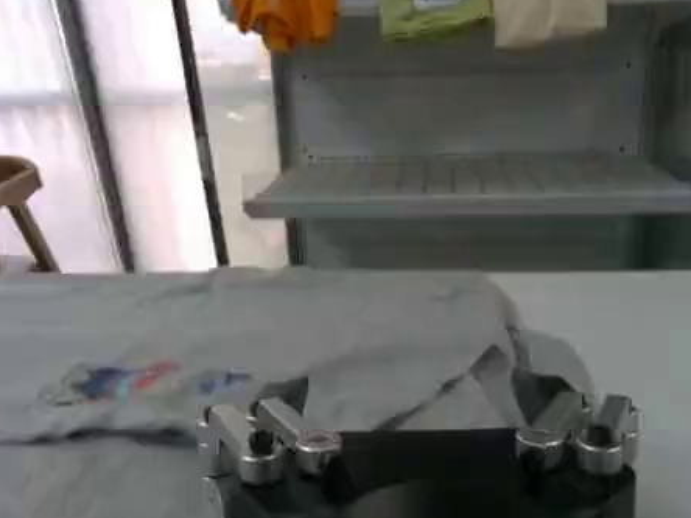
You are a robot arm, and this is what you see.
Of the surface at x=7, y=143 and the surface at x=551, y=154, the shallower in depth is the surface at x=551, y=154.
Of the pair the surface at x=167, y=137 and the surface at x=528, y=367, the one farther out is the surface at x=167, y=137.
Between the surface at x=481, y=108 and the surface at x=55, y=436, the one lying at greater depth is the surface at x=481, y=108.
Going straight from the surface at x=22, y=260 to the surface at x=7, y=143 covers forty-seven centimetres.
